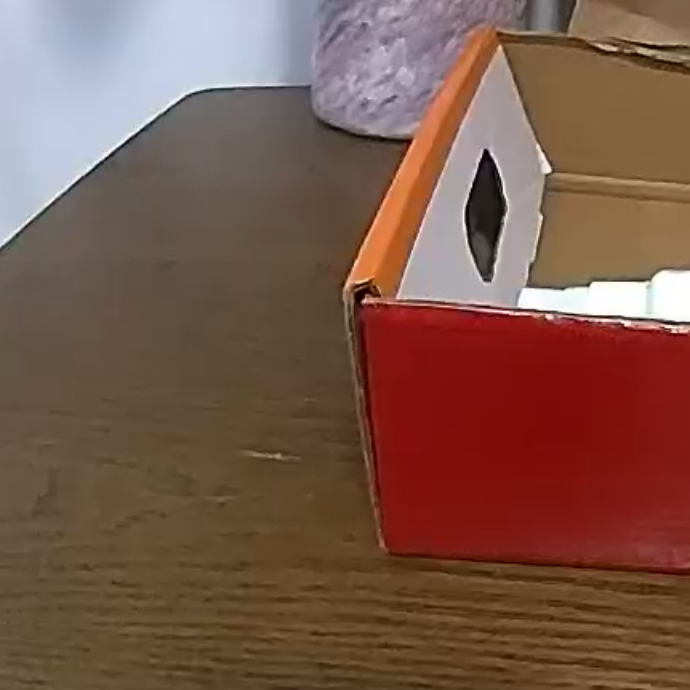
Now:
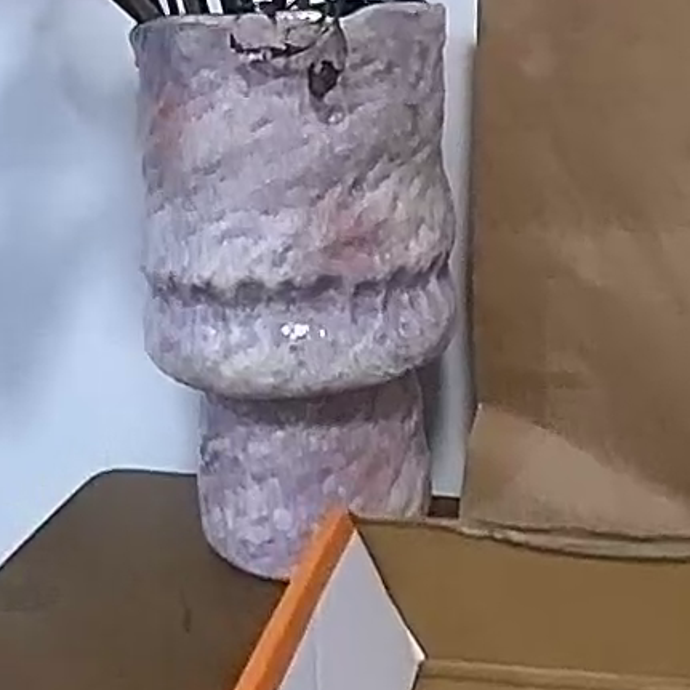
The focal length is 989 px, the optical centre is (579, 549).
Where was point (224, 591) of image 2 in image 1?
[341, 151]
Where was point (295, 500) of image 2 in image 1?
[419, 59]
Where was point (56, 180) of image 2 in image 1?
out of view
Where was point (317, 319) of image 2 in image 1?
out of view
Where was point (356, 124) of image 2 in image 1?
out of view
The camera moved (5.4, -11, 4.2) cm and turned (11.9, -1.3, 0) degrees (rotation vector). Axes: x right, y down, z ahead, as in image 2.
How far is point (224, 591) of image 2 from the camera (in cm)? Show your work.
In image 1: (341, 151)
Lens distortion: too large to triangulate
Depth by eye: about 41.0 cm
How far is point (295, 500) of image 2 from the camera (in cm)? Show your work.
In image 1: (419, 59)
Lens distortion: too large to triangulate
Depth by eye: about 39.5 cm
